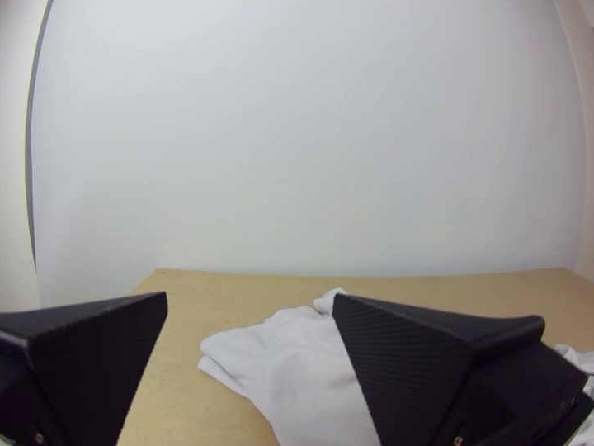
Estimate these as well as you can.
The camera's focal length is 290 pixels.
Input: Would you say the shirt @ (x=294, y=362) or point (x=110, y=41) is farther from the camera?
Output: point (x=110, y=41)
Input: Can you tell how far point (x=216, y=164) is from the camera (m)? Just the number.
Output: 0.53
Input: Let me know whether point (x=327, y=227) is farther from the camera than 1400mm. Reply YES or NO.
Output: NO
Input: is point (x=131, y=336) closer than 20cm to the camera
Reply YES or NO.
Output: YES
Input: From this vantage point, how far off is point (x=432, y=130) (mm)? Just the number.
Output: 559
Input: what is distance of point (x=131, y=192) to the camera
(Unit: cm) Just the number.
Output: 52
